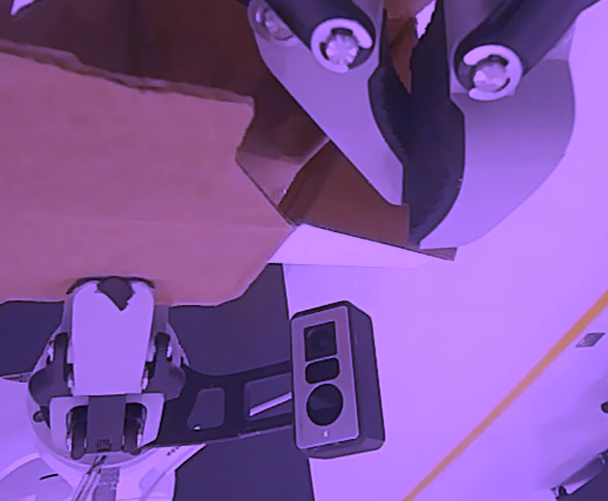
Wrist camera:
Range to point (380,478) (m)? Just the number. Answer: 3.30
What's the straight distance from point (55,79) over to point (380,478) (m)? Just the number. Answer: 3.50
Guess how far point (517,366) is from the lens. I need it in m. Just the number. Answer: 2.53
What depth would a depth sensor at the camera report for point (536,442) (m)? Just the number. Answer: 3.39
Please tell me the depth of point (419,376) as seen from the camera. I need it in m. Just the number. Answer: 2.43
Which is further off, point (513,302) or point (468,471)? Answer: point (468,471)
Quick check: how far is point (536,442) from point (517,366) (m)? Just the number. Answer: 1.18
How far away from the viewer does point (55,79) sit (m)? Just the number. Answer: 0.09
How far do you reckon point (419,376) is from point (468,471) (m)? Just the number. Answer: 1.49
